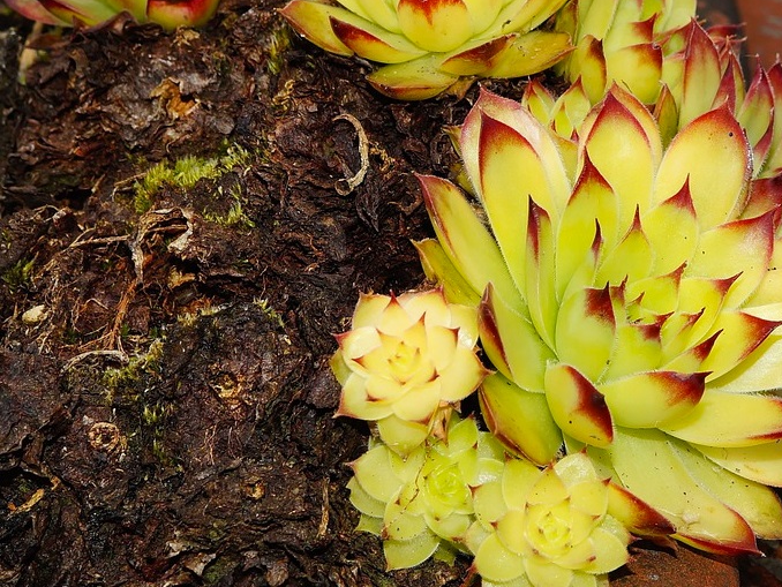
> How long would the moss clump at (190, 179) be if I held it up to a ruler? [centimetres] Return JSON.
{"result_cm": 2.0}
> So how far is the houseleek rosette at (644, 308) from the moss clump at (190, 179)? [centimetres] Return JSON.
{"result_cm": 8.2}
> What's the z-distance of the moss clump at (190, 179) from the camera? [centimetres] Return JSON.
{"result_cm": 25.3}
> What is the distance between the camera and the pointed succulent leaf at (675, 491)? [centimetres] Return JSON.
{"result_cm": 23.6}
